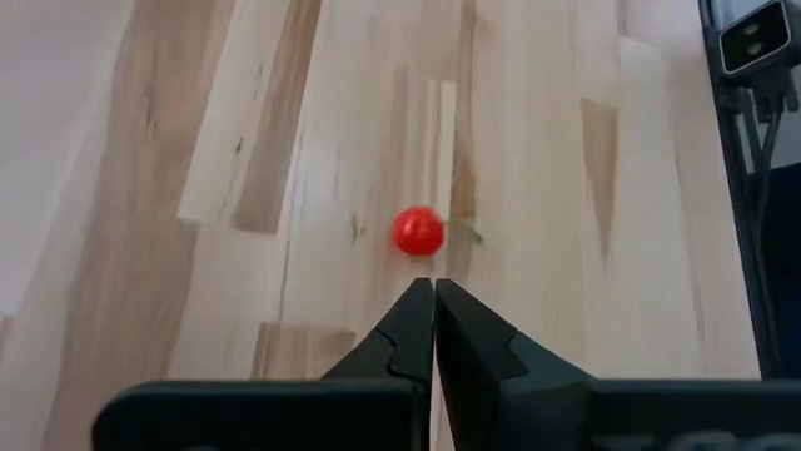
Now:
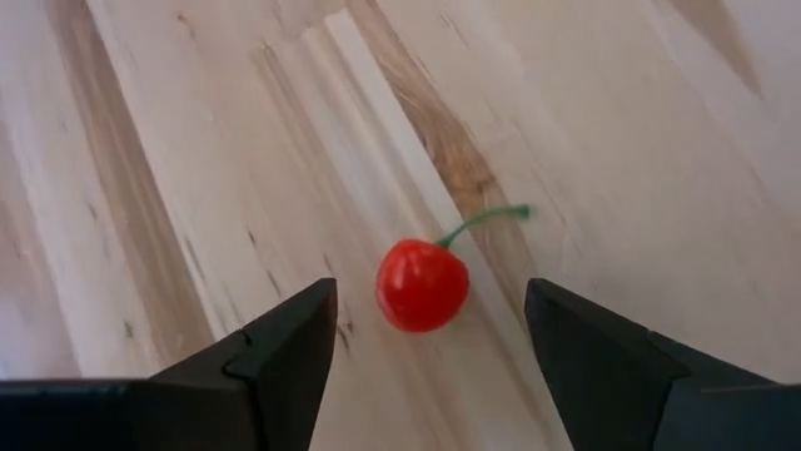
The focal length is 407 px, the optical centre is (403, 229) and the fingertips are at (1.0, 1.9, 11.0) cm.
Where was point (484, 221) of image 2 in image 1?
[458, 231]
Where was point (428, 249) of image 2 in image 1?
[432, 220]
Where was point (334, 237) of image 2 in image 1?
[381, 186]
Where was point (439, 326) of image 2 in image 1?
[418, 254]
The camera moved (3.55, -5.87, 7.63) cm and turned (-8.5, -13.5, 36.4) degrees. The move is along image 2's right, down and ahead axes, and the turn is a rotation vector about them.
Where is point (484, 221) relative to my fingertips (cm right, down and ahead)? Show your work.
Same point in image 1: (458, 231)
Lens distortion: small
With the camera's turn undone = (458, 231) rotated by (8.5, 13.5, -36.4) degrees = (526, 105)
Disparity in y = 105 - 221 = -116 px
Pixels from centre = 105 - 229 = -124 px
Depth = (focal length · move down - pixels from centre · move ahead) / disparity = (407 · (-5.87) - (-124) · 7.63) / (-116) = (-2389.09 - (-946.12)) / (-116) = -1442.97 / (-116) = 12.4 cm
Right of the camera = (x - centre x) · depth / focal length = (484 - 403) · 12.4 / 407 = 2.5 cm
Down from the camera = (y - centre y) · depth / focal length = (221 - 229) · 12.4 / 407 = -0.2 cm
Offset = (right, down, depth) - fingertips = (2.5, -0.2, 12.4) - (1.0, 1.9, 11.0) = (1.5, -2.1, 1.4) cm
Between the fingers? no
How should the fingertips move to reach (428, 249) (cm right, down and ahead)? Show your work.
Same point in image 1: (432, 220)
Lens distortion: small
With the camera's turn undone = (432, 220) rotated by (8.5, 13.5, -36.4) degrees = (495, 114)
Disparity in y = 114 - 249 = -135 px
Pixels from centre = 114 - 229 = -115 px
Depth = (focal length · move down - pixels from centre · move ahead) / disparity = (407 · (-5.87) - (-115) · 7.63) / (-135) = (-2389.09 - (-877.45)) / (-135) = -1511.64 / (-135) = 11.2 cm
Right of the camera = (x - centre x) · depth / focal length = (428 - 403) · 11.2 / 407 = 0.7 cm
Down from the camera = (y - centre y) · depth / focal length = (249 - 229) · 11.2 / 407 = 0.6 cm
Offset = (right, down, depth) - fingertips = (0.7, 0.6, 11.2) - (1.0, 1.9, 11.0) = (-0.3, -1.3, 0.2) cm
Between the fingers? maybe
